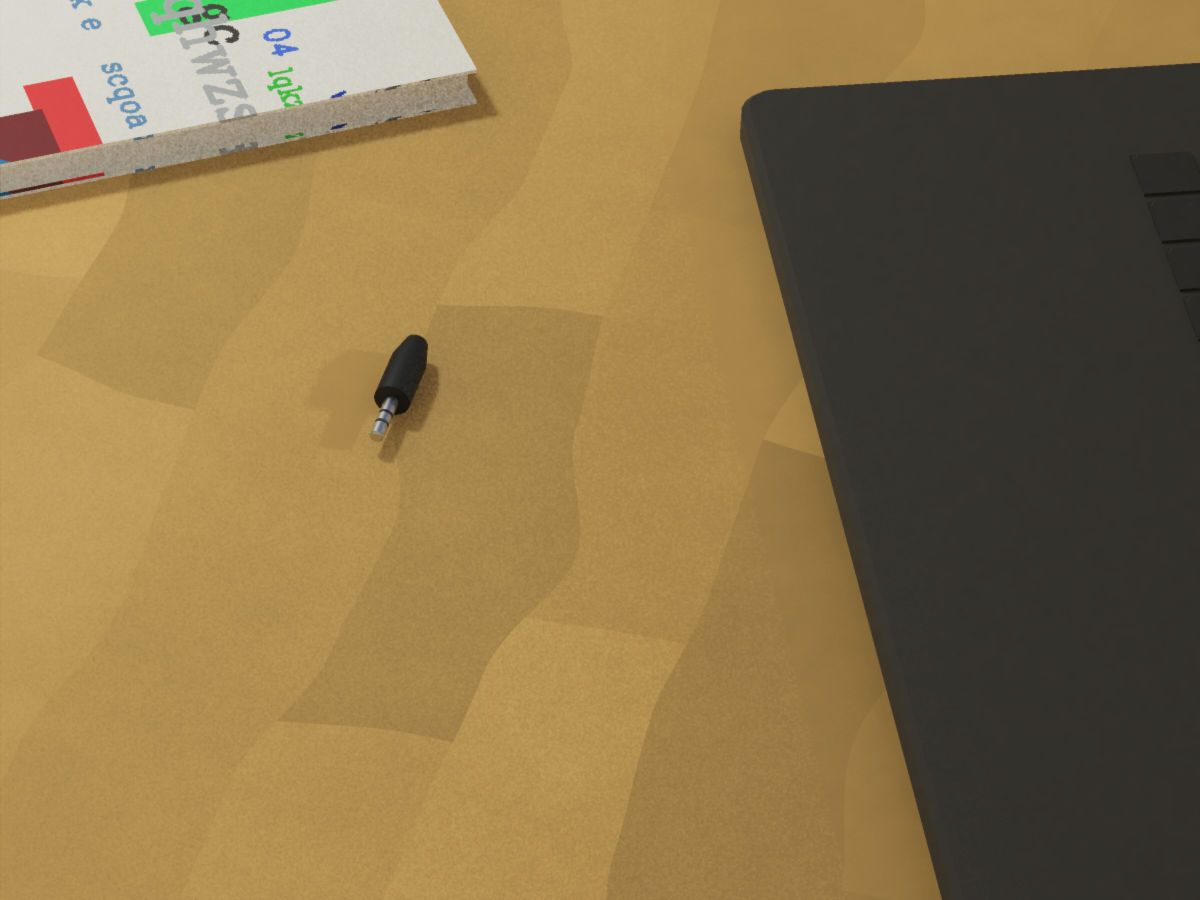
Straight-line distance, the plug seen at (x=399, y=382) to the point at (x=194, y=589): 8 centimeters.
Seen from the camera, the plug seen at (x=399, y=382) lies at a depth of 103 centimeters.
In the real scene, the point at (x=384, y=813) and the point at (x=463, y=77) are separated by 26 centimeters, point to point.
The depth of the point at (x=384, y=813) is 94 centimeters.
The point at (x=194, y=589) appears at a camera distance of 99 centimeters.
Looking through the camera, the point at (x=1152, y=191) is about 109 centimeters away.
